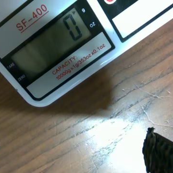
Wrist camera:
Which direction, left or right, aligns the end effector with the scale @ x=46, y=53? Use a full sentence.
To bring the tool in line with the scale @ x=46, y=53, nudge it left.
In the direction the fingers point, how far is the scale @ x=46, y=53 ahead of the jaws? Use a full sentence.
The axial distance from the jaws to the scale @ x=46, y=53 is 3.2 cm.
